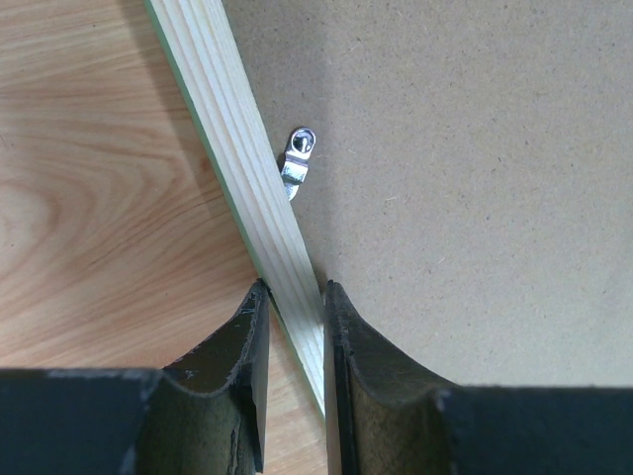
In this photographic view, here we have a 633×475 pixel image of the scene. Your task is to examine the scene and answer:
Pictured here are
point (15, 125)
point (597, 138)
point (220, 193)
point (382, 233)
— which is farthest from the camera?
point (597, 138)

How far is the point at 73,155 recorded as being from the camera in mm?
114

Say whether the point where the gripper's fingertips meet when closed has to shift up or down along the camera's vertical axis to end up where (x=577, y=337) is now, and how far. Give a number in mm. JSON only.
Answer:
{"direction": "down", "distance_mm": 36}

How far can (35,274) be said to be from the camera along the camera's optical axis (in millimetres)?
122

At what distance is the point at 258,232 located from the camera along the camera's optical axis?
0.443ft

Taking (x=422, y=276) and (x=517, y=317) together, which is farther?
(x=517, y=317)

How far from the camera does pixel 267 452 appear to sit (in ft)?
0.627

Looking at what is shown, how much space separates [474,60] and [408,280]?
82mm

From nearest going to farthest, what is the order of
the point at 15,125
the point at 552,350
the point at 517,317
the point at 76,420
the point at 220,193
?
the point at 76,420 → the point at 15,125 → the point at 220,193 → the point at 517,317 → the point at 552,350

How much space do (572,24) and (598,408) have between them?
0.163 metres

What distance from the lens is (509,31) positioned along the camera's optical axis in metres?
0.144

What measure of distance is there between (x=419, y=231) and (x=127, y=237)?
4.04 inches

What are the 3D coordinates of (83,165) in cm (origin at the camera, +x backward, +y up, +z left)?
(-11.6, 2.0, 6.5)

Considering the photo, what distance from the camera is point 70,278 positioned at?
0.415ft

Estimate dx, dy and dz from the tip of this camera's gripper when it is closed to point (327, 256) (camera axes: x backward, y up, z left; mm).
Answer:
(-3, 12, -10)

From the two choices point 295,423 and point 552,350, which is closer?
point 295,423

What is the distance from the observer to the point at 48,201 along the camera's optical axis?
0.116m

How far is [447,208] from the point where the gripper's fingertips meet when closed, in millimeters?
65

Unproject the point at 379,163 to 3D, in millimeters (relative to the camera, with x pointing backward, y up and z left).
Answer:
(-144, 25, -21)

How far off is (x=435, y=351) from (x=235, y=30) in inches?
6.02

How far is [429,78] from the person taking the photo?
0.456 ft

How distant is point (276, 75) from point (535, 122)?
0.338 ft

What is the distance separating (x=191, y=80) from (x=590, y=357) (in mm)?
259

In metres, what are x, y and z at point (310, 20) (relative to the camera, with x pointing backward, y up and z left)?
(-0.119, 0.060, 0.002)

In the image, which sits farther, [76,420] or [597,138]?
[597,138]

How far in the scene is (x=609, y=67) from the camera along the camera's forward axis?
6.57 inches

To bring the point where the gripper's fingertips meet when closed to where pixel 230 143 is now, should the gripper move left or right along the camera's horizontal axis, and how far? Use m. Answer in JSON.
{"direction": "left", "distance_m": 0.018}
